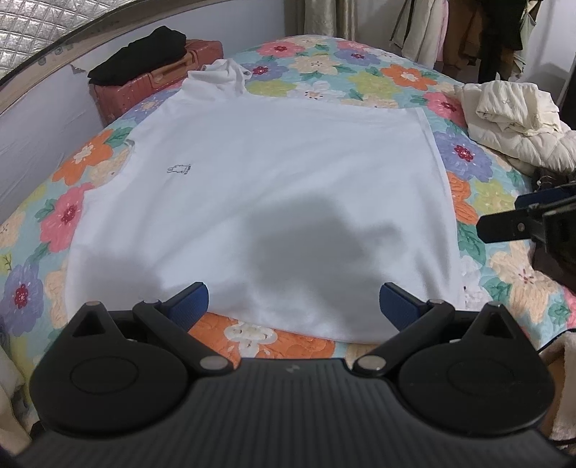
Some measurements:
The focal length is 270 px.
distance from the spot at x=165, y=197 to the flowered bedspread seen at x=364, y=79?
a: 589 mm
b: 2710 mm
c: 274 mm
d: 1263 mm
a

How far from the camera would you say the black garment seen at x=144, y=50 is?
a: 331 mm
b: 1138 mm
c: 614 mm
d: 179 mm
c

Could you tell me how far apart the reddish suitcase seen at x=158, y=79 and the black garment seen at x=144, y=50 really are?
a: 258 mm
b: 132 mm
b

Am I right that the reddish suitcase seen at x=158, y=79 is closer to the camera than the spot at x=165, y=197, or not?
a: No
b: Yes
a

Estimate how far from the lens the flowered bedspread seen at x=364, y=79 is.
a: 4860 mm
b: 1265 mm
c: 645 mm
d: 2479 mm
c

Which is the more distant of the spot at x=452, y=31 and the spot at x=449, y=265?
a: the spot at x=452, y=31
b: the spot at x=449, y=265
a

